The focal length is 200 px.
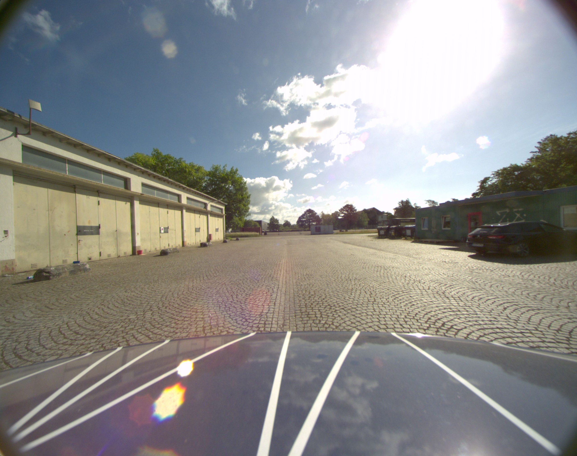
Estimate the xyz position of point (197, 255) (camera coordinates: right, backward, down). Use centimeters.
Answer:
(-599, -1315, 165)

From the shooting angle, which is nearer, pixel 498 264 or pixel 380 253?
pixel 498 264

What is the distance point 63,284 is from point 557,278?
14.4 m

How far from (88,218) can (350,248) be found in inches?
605

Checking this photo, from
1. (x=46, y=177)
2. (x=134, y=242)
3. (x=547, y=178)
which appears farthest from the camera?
(x=547, y=178)

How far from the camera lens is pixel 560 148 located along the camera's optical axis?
26858mm

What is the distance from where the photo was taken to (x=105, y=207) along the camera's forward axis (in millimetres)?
10930

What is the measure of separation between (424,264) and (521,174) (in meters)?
37.0

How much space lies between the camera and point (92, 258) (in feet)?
33.1

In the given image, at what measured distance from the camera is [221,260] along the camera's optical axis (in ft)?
35.8

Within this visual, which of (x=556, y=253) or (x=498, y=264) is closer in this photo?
(x=498, y=264)

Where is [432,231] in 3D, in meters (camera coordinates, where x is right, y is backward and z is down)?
(12.86, -18.21, 0.11)

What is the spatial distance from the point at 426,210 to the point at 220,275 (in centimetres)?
1943

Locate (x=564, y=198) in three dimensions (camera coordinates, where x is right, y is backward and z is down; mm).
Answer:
(13216, -9755, -1521)

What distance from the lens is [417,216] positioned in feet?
66.0

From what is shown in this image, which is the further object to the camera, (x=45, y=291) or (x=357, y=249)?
(x=357, y=249)

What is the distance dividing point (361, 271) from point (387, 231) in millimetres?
19953

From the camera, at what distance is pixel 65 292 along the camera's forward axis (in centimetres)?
549

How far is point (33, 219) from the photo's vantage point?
7.80 m

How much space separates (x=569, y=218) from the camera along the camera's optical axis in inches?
405

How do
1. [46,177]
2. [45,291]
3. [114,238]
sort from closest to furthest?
[45,291] → [46,177] → [114,238]

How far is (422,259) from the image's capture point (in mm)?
9477

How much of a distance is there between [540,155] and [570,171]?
584 centimetres
